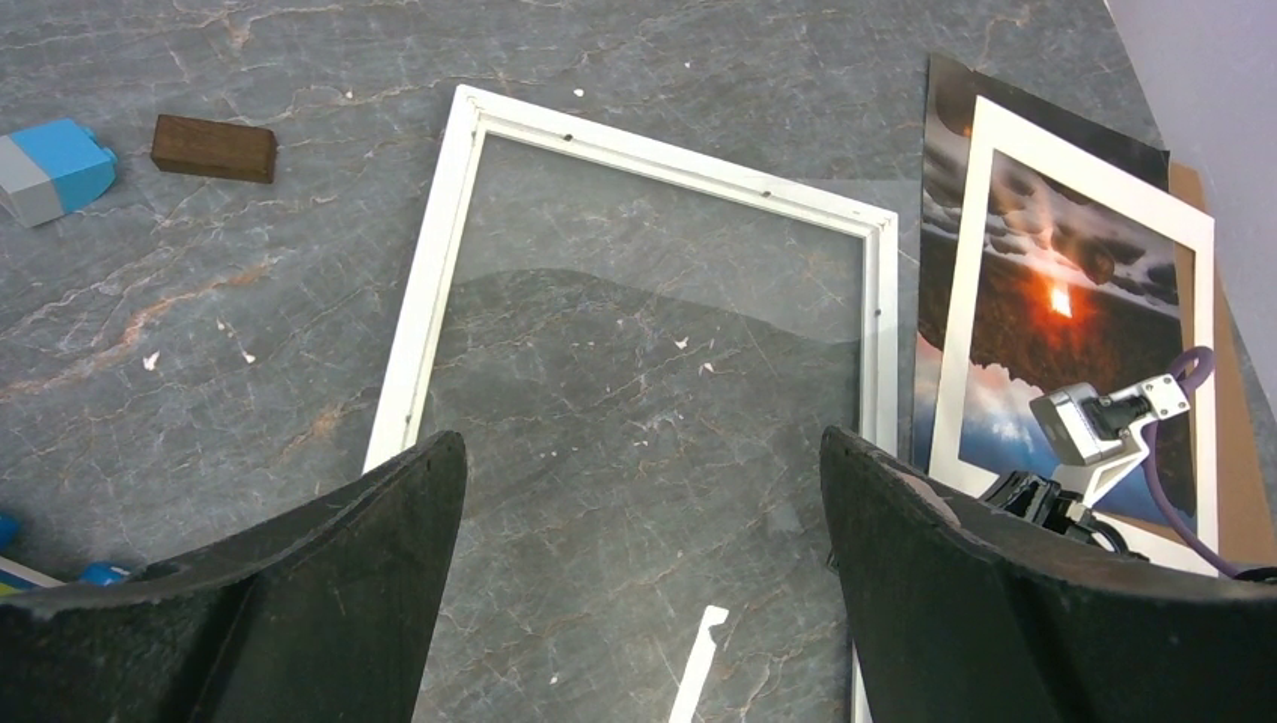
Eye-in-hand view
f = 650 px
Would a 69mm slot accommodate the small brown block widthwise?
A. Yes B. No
A

